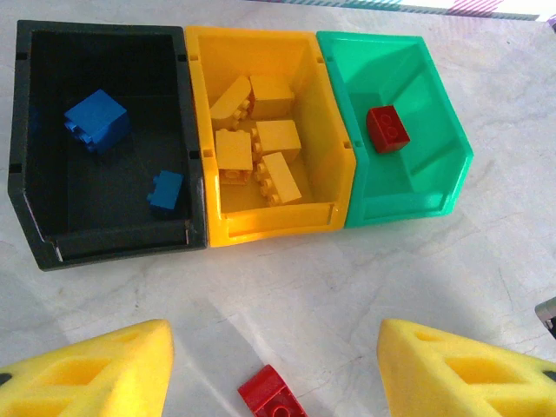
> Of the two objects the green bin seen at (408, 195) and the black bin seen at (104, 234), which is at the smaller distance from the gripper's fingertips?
black bin
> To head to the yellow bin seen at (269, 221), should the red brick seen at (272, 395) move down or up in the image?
up
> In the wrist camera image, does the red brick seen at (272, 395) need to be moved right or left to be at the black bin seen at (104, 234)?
left
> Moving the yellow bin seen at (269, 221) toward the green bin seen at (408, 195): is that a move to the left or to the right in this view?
right
